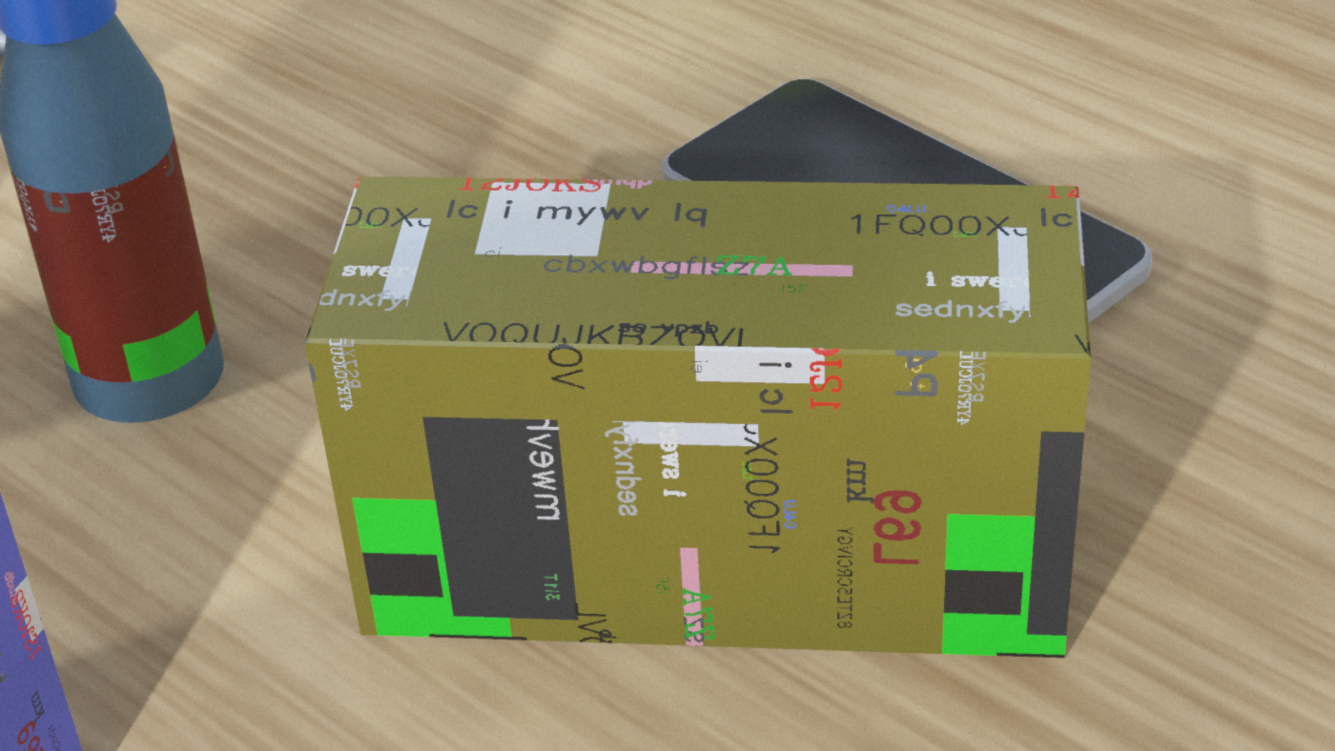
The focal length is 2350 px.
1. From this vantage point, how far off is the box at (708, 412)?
roughly 0.533 m
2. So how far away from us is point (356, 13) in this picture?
roughly 0.823 m
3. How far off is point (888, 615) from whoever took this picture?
roughly 0.571 m
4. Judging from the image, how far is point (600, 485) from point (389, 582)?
roughly 0.065 m
